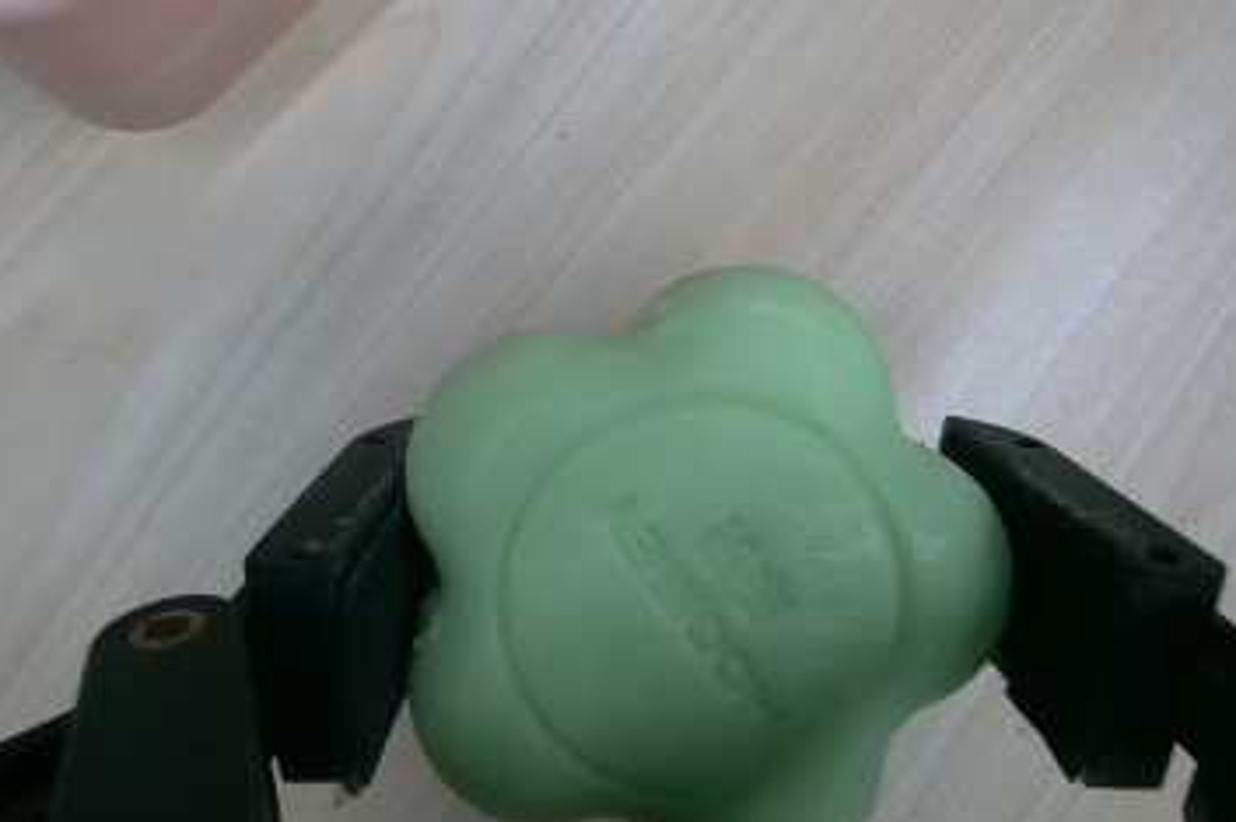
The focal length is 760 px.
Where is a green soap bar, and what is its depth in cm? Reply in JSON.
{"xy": [723, 564], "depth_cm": 7.0}
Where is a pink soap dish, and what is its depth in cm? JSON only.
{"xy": [134, 61], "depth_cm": 11.9}
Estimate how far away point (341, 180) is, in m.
0.137
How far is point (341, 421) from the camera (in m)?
0.135
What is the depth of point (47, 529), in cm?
13.3
